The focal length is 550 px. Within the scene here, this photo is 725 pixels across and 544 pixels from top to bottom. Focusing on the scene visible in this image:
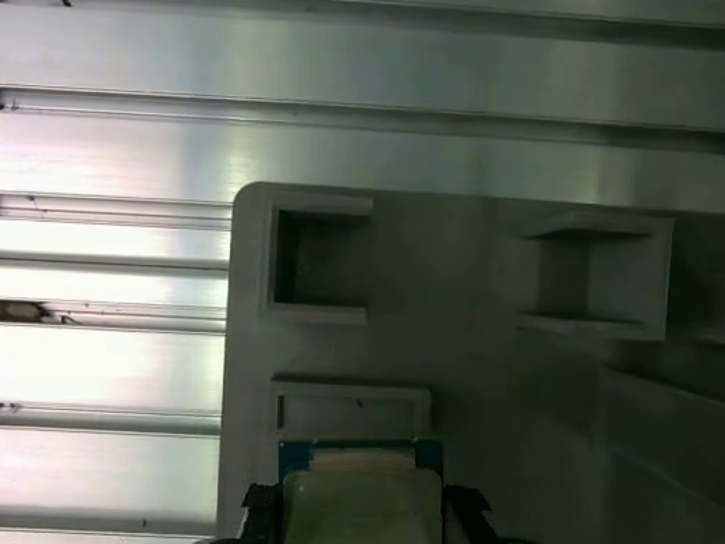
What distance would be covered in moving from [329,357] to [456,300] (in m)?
0.052

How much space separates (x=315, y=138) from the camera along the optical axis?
209 millimetres

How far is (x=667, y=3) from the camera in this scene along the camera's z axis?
0.728 ft

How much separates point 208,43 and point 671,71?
178 millimetres

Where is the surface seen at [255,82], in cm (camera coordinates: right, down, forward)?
(-4.0, -7.1, 20.8)

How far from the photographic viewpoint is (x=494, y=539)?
117 millimetres

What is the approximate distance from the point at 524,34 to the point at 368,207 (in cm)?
10.6

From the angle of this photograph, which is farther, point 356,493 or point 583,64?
point 583,64

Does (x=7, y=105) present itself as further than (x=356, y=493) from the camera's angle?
Yes

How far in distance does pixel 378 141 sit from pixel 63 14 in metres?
0.127

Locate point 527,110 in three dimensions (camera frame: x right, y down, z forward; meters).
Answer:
(0.063, -0.061, 0.217)

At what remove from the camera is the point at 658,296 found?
6.87 inches

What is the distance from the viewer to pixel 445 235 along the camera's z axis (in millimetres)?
208

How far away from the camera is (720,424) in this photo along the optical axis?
0.505 ft

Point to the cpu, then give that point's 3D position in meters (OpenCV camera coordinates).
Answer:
(360, 540), at (-0.001, 0.069, 0.139)

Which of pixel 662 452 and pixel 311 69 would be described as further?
pixel 311 69

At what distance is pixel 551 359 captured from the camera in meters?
0.211

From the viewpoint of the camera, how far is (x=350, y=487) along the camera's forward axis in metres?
0.141
